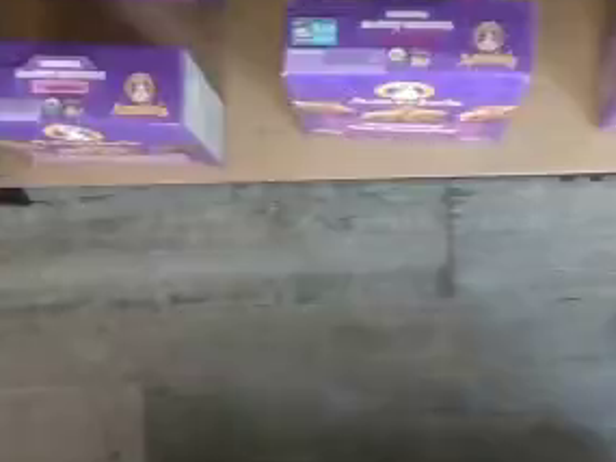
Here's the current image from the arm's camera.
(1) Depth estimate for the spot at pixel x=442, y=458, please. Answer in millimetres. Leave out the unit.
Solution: 992
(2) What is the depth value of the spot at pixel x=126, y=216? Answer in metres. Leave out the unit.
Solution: 1.025
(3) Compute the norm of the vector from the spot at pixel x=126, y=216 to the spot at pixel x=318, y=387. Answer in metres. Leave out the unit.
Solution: 0.202
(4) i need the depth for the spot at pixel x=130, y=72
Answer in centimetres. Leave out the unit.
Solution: 74.6
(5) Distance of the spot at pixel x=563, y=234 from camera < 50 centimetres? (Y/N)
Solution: N
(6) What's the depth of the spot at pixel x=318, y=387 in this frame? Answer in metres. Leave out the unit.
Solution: 1.003
